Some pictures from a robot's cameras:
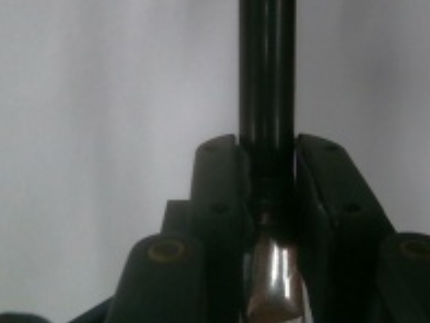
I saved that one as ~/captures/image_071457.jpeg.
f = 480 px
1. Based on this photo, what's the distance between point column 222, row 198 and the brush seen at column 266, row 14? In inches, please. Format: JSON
{"value_in": 1.2}
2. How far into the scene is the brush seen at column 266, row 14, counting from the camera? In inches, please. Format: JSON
{"value_in": 3.1}
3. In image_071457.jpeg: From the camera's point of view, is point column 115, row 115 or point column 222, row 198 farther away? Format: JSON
{"value": "point column 115, row 115"}
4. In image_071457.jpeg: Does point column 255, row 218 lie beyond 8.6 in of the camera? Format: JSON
{"value": false}
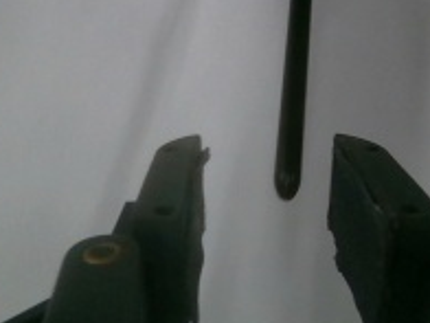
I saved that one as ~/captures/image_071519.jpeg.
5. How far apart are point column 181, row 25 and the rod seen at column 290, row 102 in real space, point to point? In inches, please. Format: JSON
{"value_in": 3.6}
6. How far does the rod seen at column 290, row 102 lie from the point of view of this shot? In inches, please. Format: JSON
{"value_in": 4.4}
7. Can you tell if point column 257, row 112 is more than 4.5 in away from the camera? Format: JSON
{"value": true}
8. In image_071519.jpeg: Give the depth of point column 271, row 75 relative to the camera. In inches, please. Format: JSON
{"value_in": 7.3}
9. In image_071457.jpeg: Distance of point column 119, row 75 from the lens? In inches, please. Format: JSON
{"value_in": 6.6}
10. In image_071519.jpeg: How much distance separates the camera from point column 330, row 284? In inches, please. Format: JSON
{"value_in": 6.8}
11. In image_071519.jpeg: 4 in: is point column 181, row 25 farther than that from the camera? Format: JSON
{"value": true}
